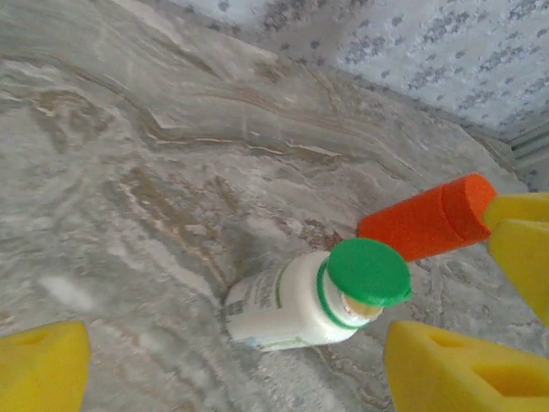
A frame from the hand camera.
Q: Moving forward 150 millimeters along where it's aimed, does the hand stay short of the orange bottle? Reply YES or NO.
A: YES
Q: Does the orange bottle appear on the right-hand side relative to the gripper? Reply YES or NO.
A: YES
